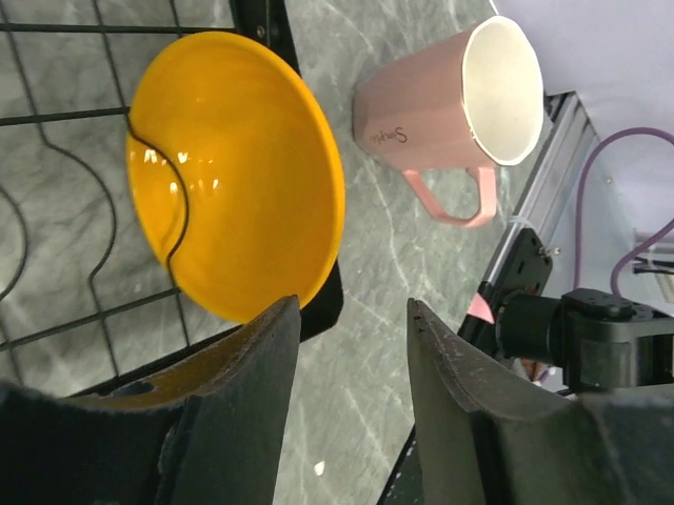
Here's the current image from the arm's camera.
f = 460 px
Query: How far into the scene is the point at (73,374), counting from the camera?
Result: 0.236 metres
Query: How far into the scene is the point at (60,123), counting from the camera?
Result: 0.228 metres
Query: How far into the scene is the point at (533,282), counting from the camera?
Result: 0.469 metres
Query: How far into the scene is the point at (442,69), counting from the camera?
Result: 0.243 metres
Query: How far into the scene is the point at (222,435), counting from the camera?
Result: 0.069 metres
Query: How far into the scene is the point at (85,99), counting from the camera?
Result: 0.234 metres
